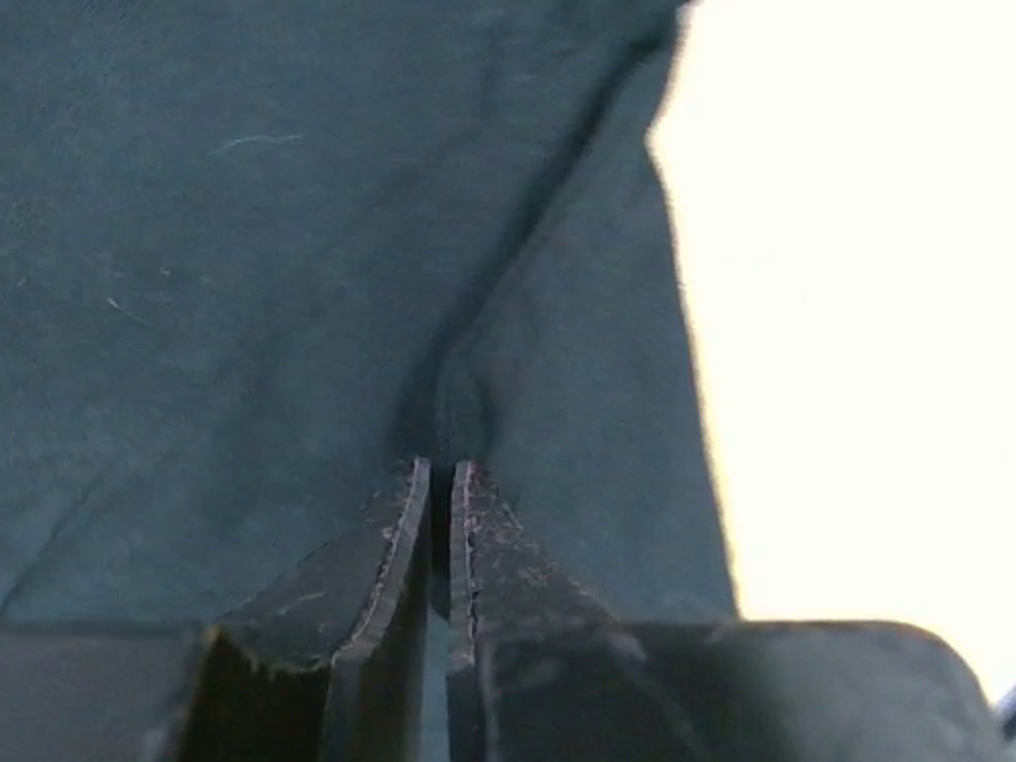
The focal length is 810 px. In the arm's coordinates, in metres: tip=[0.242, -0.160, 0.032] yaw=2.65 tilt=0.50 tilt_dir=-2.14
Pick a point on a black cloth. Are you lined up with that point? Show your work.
Black cloth: pixel (230, 198)
Where the gripper would land: (444, 435)
Gap right in the picture: about -0.038 m
Gap up in the picture: about 0.049 m
Picture right, in the arm's axes = (cos(yaw), sin(yaw)) = (cos(2.65), sin(2.65)) = (-0.882, 0.472)
Picture up, in the arm's axes = (-sin(yaw), cos(yaw)) = (-0.472, -0.882)
Move = gap right * picture right + gap up * picture up = -0.038 * (-0.882, 0.472) + 0.049 * (-0.472, -0.882) = (0.010, -0.061) m
Goal = tip + move = (0.242, -0.160) + (0.010, -0.061) = (0.252, -0.221) m
Distance to move = sqrt(0.010^2 + (-0.061)^2) = 0.062 m
Lined up (within 0.02 m)? 0.062 >= 0.02, so no
